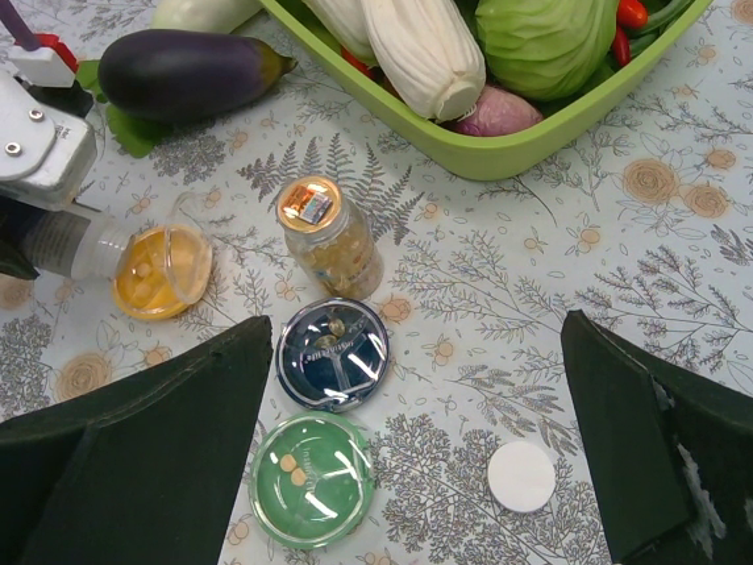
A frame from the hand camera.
<question>How far is the bottle near x=332, y=245 from where the fingertips are, in inches?</question>
<answer>roughly 6.2 inches</answer>
